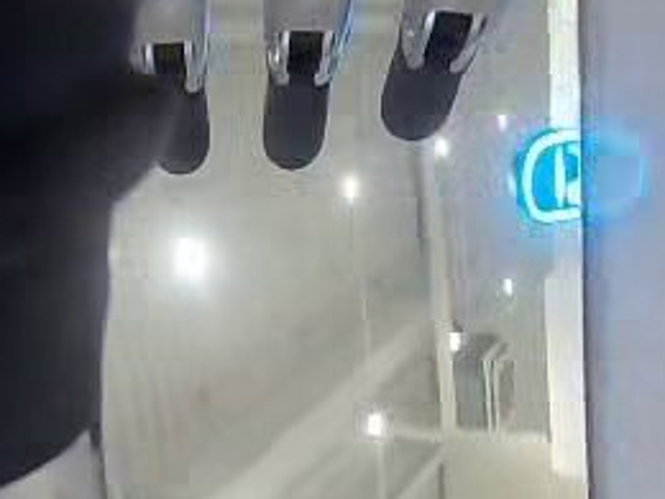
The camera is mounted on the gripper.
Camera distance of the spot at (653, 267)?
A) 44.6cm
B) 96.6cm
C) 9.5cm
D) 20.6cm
A
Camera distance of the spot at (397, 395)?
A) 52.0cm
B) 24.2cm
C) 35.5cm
A
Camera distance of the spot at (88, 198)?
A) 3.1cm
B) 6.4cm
B
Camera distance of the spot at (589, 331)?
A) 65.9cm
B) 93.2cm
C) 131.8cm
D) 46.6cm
D
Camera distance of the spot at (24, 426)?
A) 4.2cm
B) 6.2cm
B
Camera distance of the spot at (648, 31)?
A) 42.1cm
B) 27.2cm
A
